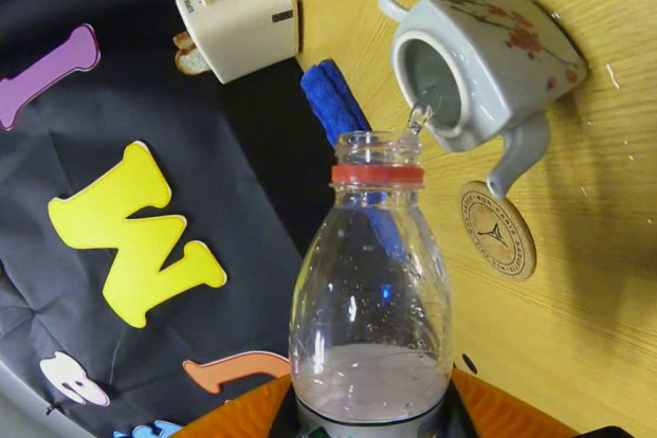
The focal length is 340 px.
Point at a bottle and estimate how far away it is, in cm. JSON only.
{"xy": [371, 288], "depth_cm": 9.8}
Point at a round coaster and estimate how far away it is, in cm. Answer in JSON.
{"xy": [494, 224], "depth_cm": 26.5}
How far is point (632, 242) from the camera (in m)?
0.13
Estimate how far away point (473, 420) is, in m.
0.09
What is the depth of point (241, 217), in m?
0.59
